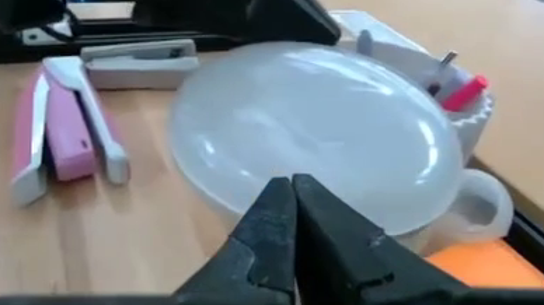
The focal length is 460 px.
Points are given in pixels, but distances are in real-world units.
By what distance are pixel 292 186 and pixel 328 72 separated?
0.242ft

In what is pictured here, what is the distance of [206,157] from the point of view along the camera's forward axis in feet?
0.451

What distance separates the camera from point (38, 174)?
31.0 centimetres

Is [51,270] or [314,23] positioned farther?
[51,270]

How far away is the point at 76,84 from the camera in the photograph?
39.0 centimetres

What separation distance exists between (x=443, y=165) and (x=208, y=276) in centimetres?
10.5

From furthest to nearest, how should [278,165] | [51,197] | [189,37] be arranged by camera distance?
[189,37] → [51,197] → [278,165]

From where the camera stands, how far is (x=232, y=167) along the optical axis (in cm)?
13.6

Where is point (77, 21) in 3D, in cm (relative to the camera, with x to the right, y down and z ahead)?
(-23.6, -15.9, 53.1)

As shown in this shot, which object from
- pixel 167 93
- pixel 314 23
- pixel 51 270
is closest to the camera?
pixel 314 23

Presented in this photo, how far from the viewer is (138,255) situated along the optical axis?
29.6 centimetres

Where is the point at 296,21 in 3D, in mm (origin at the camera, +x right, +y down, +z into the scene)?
(10, -52, 178)

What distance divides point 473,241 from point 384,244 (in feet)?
0.995

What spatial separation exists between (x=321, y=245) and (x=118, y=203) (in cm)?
28.0

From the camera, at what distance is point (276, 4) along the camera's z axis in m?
0.175

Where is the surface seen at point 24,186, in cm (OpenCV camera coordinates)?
(-17.1, 2.4, 30.5)

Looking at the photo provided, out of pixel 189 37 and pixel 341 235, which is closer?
pixel 341 235

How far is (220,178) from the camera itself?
5.26 inches

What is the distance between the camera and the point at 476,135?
0.264 m

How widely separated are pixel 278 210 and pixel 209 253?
0.234 m

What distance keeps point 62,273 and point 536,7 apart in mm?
1140

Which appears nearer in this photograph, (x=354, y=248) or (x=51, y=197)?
(x=354, y=248)

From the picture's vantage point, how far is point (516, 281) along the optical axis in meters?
0.328
